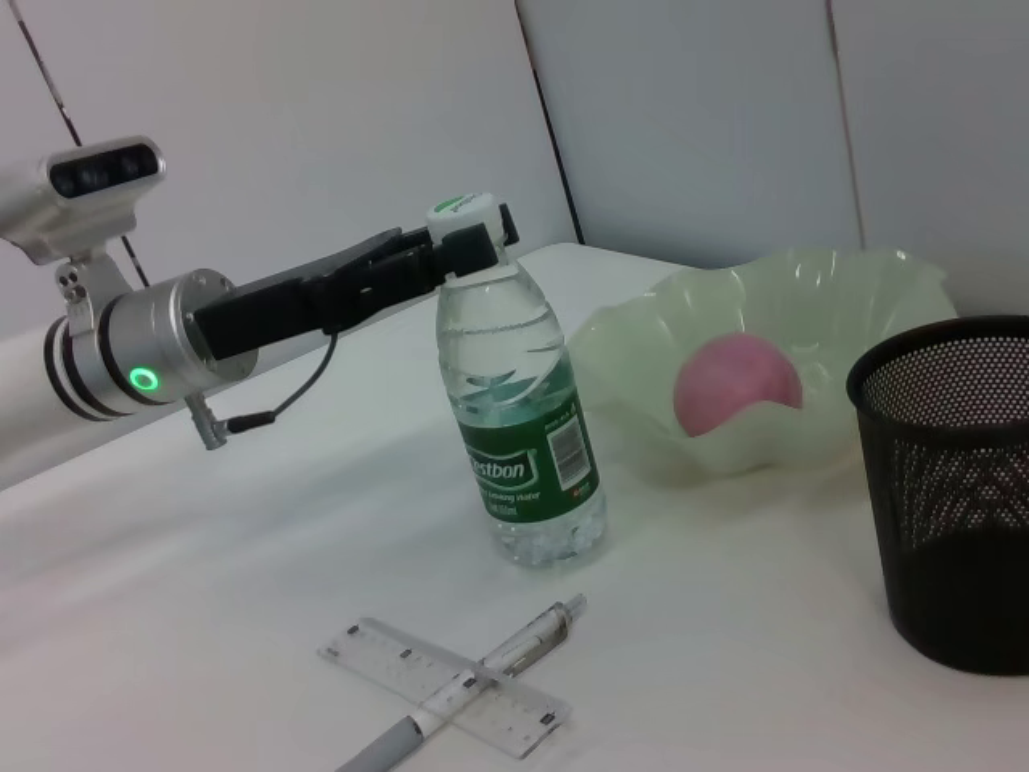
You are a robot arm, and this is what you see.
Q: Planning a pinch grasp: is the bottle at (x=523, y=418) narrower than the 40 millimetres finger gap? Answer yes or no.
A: no
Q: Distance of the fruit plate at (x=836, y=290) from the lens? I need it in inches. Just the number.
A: 23.3
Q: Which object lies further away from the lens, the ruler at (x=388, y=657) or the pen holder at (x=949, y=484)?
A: ruler
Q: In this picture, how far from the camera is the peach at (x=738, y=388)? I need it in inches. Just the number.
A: 19.4
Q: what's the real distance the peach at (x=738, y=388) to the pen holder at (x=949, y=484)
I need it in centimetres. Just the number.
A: 17.9
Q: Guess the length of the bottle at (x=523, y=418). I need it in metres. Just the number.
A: 0.177
